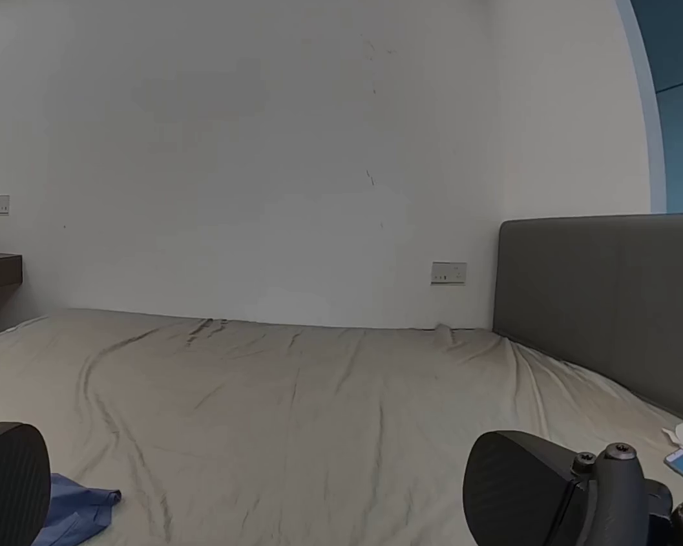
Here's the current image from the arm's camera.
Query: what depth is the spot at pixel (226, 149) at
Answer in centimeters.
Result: 141
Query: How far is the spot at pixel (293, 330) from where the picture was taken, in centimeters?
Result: 145
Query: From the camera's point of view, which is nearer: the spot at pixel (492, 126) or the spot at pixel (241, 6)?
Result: spot at pixel (241, 6)
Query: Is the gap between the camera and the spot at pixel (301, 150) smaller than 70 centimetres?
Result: No
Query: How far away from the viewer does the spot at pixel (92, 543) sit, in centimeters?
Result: 31
